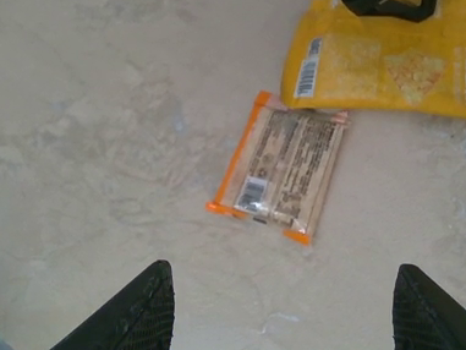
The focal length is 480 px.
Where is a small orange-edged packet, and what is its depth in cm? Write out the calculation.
Position in the image: (281, 168)
Edge pixels: (259, 222), (298, 110)
Apparent size = sqrt((298 - 259)**2 + (222 - 110)**2) = 119 px
True size ~ 8.5 cm
Depth = focal length * true size / apparent size = 480 * 8.5 / 119 = 34.3 cm
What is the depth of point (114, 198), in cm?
38.6
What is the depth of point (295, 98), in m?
0.352
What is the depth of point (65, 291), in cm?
37.0
